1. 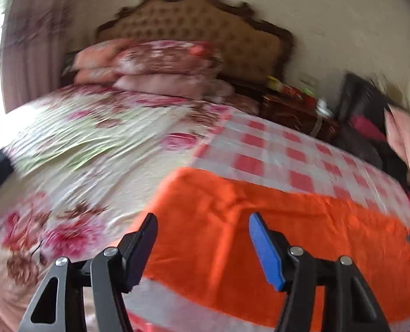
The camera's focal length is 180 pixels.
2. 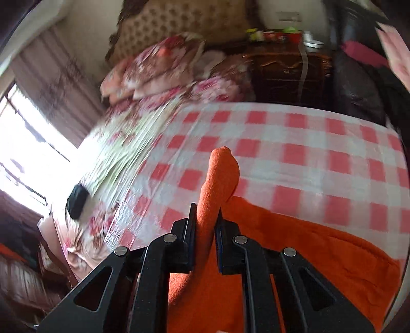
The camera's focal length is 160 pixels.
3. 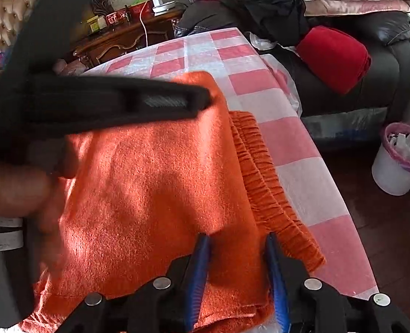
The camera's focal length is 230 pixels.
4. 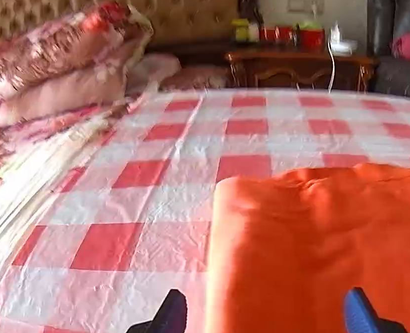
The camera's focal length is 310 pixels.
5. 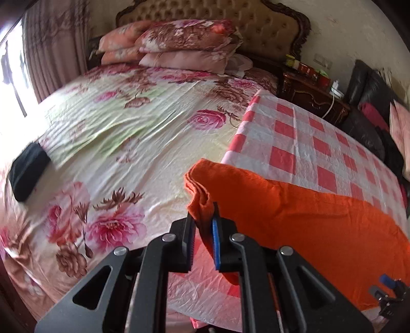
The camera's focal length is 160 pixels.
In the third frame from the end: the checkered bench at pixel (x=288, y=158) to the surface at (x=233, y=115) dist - 2 in
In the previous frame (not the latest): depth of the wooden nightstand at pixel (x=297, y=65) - 42 in
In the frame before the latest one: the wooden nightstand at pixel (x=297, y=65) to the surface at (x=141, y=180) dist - 37 in
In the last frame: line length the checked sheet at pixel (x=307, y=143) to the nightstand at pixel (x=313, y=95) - 32 in
